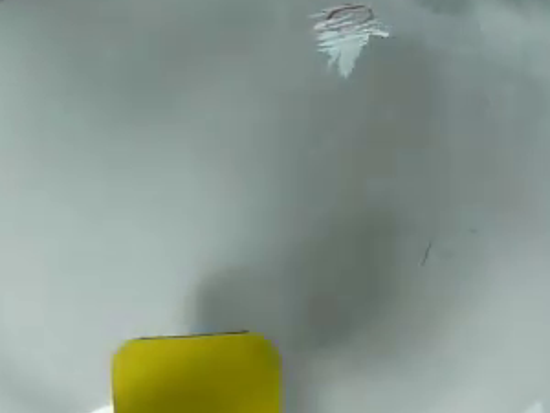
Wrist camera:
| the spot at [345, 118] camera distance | 22.1 centimeters |
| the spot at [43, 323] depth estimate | 16.6 centimeters |
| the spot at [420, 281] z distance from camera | 19.9 centimeters |
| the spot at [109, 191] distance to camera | 19.1 centimeters |
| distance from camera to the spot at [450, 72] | 24.7 centimeters |
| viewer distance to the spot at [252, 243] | 19.3 centimeters |
